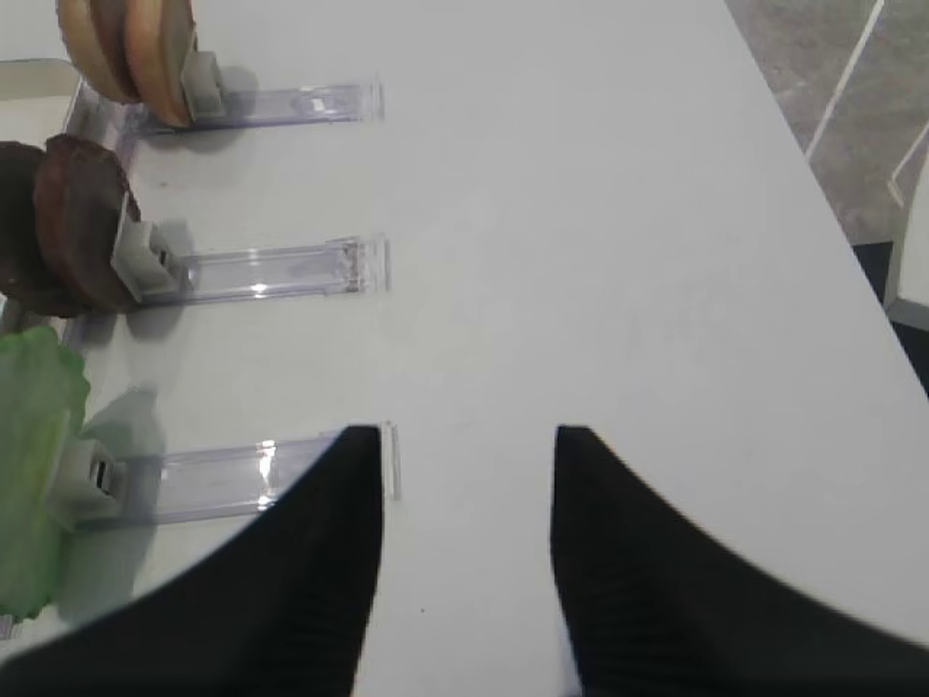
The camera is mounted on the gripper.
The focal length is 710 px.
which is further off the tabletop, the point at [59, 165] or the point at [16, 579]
The point at [59, 165]
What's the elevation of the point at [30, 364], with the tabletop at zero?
7 cm
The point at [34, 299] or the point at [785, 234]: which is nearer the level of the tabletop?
The point at [785, 234]
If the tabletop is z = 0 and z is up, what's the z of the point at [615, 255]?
0 cm
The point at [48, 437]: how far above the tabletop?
5 cm
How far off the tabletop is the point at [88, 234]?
6 cm
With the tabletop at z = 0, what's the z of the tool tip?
20 cm
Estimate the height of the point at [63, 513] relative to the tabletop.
2 cm
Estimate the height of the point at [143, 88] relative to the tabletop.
5 cm
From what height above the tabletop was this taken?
32 cm
